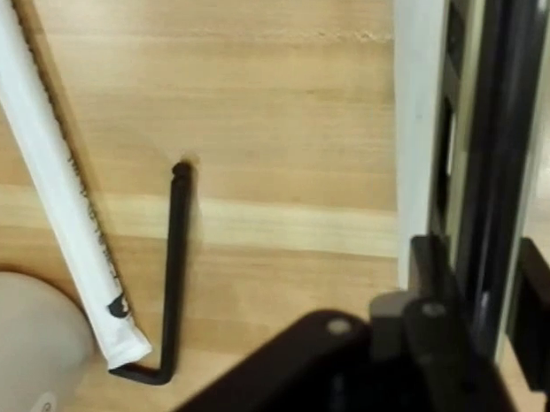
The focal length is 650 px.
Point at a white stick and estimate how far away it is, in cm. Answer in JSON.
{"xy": [81, 232], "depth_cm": 32.3}
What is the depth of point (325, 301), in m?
0.337
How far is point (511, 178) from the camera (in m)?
0.134
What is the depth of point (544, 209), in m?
0.282
